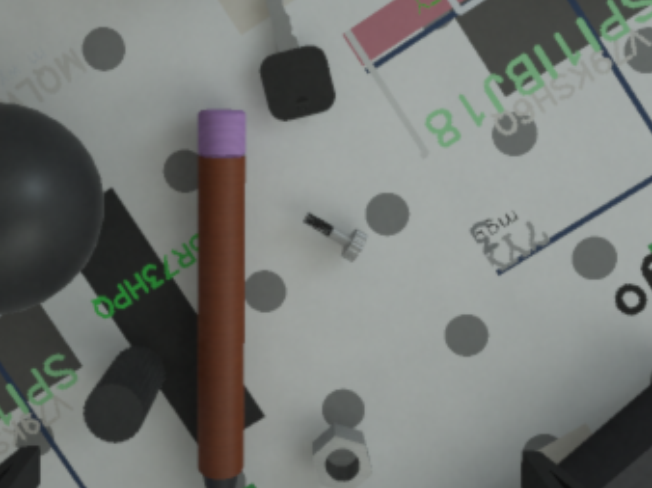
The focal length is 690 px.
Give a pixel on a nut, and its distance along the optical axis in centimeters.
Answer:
[346,473], 22.5 centimeters

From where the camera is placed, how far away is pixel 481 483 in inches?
9.10

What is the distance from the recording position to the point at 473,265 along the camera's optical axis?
21.5 cm

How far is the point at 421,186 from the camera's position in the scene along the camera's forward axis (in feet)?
0.688

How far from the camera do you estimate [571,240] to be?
214mm

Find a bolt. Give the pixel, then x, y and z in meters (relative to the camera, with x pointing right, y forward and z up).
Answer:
(340, 236), at (0.004, 0.206, 0.003)

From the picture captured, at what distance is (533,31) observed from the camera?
0.200 meters

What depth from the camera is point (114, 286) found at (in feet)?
0.703

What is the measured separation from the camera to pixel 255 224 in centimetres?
21.1

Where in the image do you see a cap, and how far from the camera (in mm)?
(124, 394), 192 mm

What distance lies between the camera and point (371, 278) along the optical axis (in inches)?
8.49

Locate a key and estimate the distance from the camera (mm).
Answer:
(294,70), 197 mm

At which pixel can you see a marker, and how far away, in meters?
[220,307], 0.202 meters
